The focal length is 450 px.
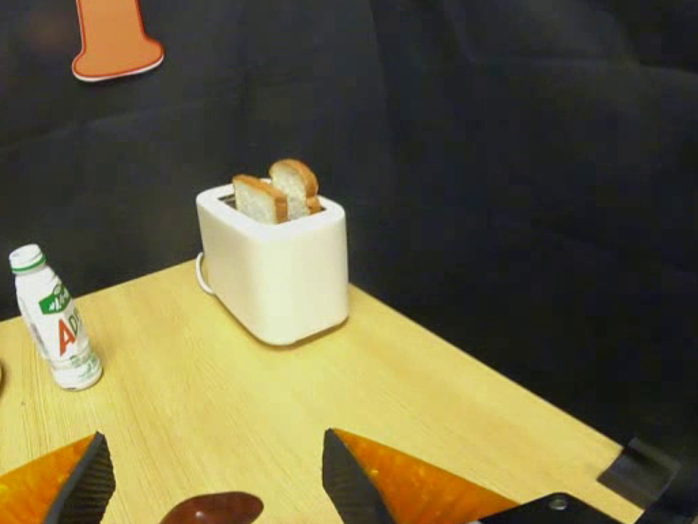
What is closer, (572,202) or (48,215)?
(48,215)

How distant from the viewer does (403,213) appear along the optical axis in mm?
1036

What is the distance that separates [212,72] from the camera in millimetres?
709

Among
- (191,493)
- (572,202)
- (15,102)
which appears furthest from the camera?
(572,202)

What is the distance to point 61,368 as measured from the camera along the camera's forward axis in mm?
387

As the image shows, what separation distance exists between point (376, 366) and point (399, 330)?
0.071 m

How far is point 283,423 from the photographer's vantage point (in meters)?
0.376

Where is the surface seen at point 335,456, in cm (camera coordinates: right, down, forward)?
(0.0, 7.8, 14.3)

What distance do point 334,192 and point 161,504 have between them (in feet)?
2.679

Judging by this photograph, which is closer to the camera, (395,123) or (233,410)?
(233,410)

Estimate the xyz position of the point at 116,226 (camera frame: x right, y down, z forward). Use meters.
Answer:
(-0.417, -0.073, 0.702)

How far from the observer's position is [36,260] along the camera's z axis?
349 mm

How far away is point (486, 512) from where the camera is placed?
0.307 ft

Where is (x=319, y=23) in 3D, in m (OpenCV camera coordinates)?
(-0.024, -0.570, 0.803)

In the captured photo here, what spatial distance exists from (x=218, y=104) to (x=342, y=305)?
51.2 cm

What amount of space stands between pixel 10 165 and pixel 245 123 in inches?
17.80

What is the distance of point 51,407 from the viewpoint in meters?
0.376

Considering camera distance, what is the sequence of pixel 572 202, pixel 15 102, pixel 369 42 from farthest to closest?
pixel 369 42 > pixel 572 202 > pixel 15 102

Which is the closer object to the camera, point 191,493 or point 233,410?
point 191,493

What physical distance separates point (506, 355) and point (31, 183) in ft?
3.434

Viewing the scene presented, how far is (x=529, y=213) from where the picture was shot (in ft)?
2.645

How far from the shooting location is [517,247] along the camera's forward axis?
0.849 metres

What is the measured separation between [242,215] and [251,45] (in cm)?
50.7
